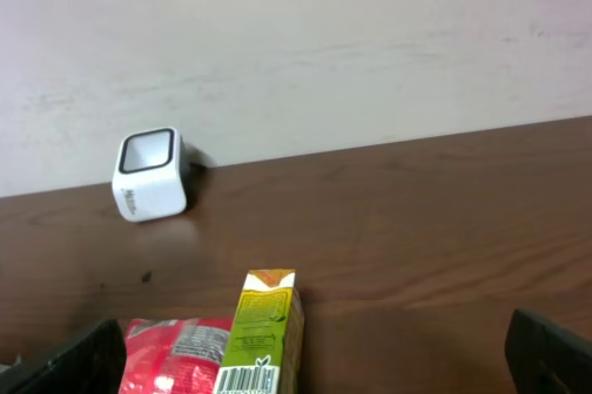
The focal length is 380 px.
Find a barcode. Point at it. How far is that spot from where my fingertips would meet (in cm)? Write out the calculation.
Where the fingertips would meet: at (306, 349), depth ≈ 9.5 cm
Barcode: at (244, 381), depth ≈ 21.5 cm
Ahead = object depth − fingertip depth = 21.5 − 9.5 = 12.0 cm
Right of the fingertips ≈ -3.5 cm
Down from the fingertips ≈ 6.3 cm
Distance = √(ahead² + right² + down²) = √(12.0² + (-3.5)² + 6.3²) = 14.0 cm
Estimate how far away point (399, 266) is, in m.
0.36
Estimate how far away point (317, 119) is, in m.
0.59
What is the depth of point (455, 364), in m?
0.27
